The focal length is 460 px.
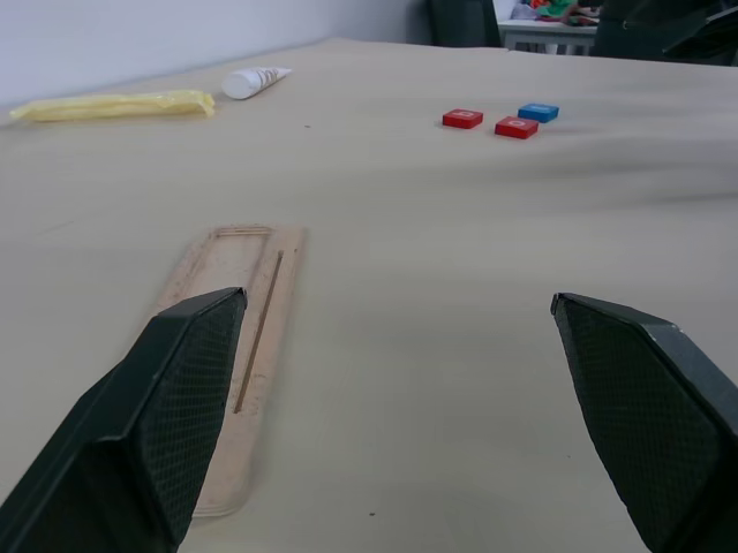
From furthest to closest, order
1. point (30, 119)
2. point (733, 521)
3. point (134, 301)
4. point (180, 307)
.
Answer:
point (30, 119), point (134, 301), point (180, 307), point (733, 521)

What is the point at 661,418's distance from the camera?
0.217 feet

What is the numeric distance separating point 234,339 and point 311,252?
15.6 cm

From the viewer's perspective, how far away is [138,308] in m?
0.212

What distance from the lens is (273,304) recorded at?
21.4 centimetres

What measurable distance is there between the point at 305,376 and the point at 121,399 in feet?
0.395

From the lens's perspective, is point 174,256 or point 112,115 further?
point 112,115

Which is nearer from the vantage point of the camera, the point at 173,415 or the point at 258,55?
the point at 173,415

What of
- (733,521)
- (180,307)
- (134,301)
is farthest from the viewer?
(134,301)

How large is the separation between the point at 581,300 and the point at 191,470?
0.262ft

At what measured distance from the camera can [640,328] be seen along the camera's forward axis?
0.238 ft

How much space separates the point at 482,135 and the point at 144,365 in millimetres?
400

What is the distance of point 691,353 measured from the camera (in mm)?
68

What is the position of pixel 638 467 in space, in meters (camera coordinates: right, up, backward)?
(0.043, -0.030, -0.071)

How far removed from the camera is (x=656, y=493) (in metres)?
0.067

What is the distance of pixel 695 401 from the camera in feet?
0.199

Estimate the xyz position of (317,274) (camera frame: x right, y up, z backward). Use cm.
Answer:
(-2.5, 0.3, -23.3)

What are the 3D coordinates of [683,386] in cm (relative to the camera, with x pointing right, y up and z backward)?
(4.4, -1.5, -6.2)

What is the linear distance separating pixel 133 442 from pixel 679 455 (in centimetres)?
7.4

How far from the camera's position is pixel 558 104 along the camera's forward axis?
18.72 inches

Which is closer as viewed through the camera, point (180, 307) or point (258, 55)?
point (180, 307)

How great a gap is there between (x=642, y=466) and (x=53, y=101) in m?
0.595

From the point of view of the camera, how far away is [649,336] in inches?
2.78
